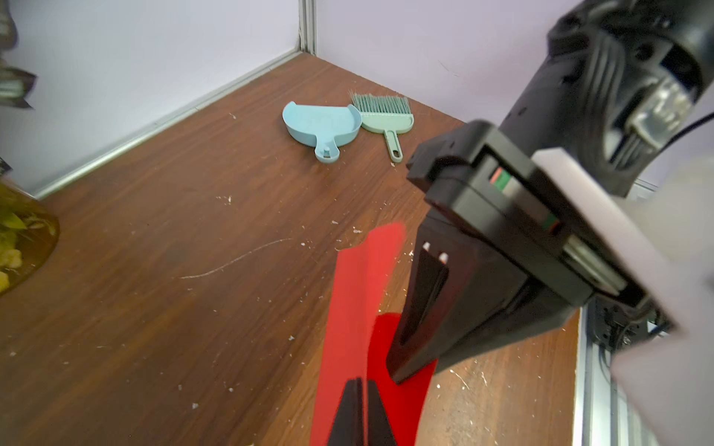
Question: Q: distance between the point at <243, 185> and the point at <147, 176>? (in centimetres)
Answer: 13.7

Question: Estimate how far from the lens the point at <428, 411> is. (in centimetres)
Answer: 26.3

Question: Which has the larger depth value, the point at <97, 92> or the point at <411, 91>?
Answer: point at <411, 91>

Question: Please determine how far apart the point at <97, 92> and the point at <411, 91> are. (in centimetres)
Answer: 57.9

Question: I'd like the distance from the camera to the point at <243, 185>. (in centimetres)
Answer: 38.5

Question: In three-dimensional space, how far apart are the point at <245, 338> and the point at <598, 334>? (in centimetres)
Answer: 44.4

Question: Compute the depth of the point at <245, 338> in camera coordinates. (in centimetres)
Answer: 27.8

